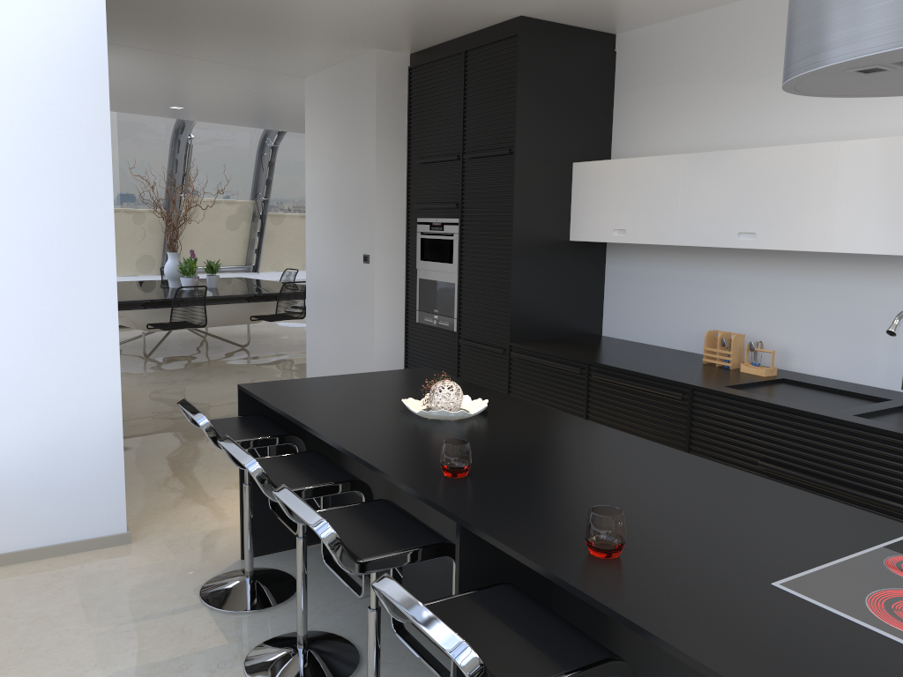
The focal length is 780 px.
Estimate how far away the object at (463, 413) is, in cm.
317.5
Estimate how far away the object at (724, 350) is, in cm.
440.1
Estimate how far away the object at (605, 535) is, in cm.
183.0
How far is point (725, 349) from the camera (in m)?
4.338
